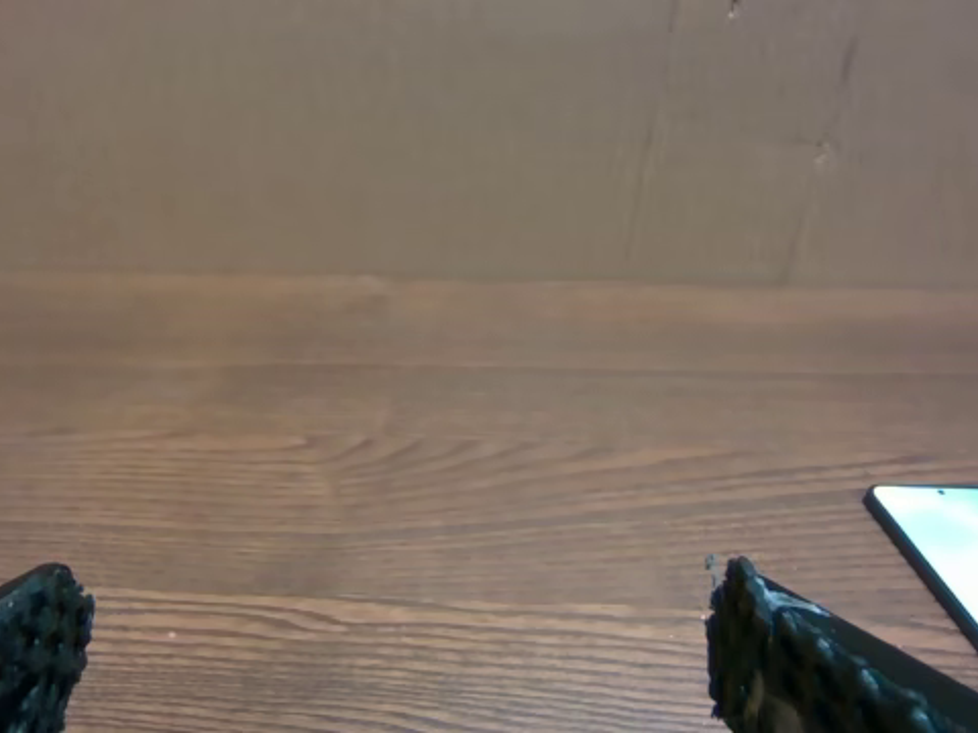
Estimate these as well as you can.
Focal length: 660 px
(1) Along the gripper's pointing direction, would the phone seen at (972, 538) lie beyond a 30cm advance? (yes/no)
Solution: No.
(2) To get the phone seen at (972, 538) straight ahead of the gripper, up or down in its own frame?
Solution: Down.
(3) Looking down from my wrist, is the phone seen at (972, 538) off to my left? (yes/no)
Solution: No.
